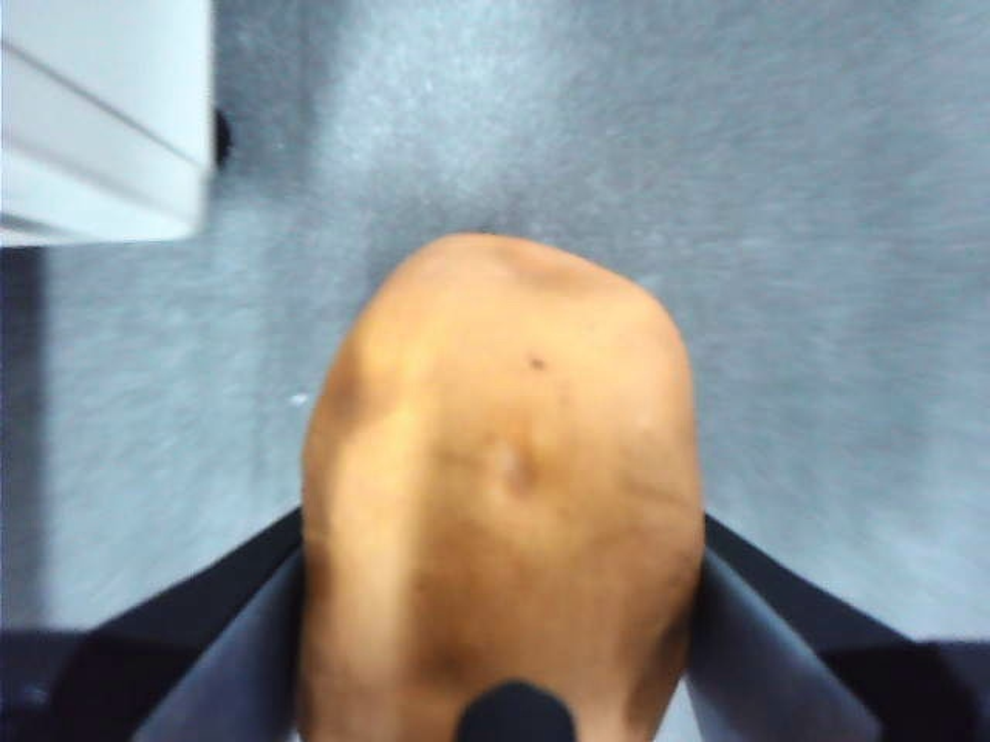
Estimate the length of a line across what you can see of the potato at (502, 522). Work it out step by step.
Real size ≈ 6.1 cm
Edges: (500, 683), (507, 237)
Apparent size = √((507 - 500)² + (683 - 237)²) = 446 px
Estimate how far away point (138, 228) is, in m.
0.121
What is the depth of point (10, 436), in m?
0.166
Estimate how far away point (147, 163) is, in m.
0.114
